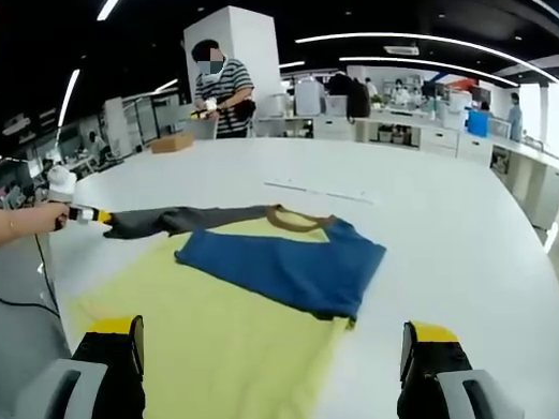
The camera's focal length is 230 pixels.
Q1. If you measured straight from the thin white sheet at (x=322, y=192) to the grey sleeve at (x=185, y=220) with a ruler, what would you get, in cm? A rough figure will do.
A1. 32 cm.

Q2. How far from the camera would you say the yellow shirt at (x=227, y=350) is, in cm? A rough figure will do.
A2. 20 cm.

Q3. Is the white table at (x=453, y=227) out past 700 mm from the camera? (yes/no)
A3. No.

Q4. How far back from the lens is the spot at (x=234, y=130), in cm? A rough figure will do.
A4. 157 cm.

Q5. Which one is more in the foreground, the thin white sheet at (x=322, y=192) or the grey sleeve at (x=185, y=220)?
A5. The grey sleeve.

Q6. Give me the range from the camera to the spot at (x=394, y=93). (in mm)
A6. 4520 mm.

